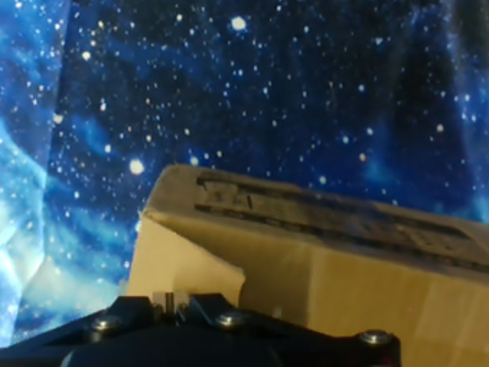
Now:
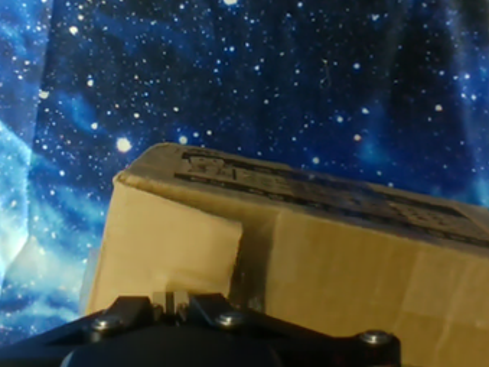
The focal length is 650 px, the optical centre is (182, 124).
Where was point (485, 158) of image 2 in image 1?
[485, 176]
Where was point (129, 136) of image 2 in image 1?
[141, 158]
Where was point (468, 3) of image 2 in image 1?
[467, 28]
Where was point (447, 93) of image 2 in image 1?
[448, 113]
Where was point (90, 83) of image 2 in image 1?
[102, 107]
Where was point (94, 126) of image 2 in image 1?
[107, 149]
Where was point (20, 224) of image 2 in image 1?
[37, 245]
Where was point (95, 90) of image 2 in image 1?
[108, 114]
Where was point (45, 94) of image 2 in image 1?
[59, 118]
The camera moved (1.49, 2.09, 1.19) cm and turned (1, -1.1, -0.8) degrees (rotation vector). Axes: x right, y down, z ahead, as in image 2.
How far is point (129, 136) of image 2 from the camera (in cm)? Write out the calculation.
In image 1: (141, 158)
Lens distortion: small
Corrected for the turn = (141, 158) rotated by (-1, 1.1, 0.8) degrees = (153, 169)
Parallax in y = 169 - 136 = 33 px
Pixels from centre = 169 - 124 = 45 px
Depth = (focal length × move down - pixels from centre × move ahead) / parallax = (650 × 2.09 - 45 × 1.19) / 33 = (1358.5 - 53.55) / 33 = 1304.95 / 33 = 39.5 cm
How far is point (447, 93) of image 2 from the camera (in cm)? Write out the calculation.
In image 1: (448, 113)
Lens distortion: small
Corrected for the turn = (448, 113) rotated by (-1, 1.1, 0.8) degrees = (463, 128)
Parallax in y = 128 - 93 = 35 px
Pixels from centre = 128 - 124 = 4 px
Depth = (focal length × move down - pixels from centre × move ahead) / parallax = (650 × 2.09 - 4 × 1.19) / 35 = (1358.5 - 4.76) / 35 = 1353.74 / 35 = 38.7 cm
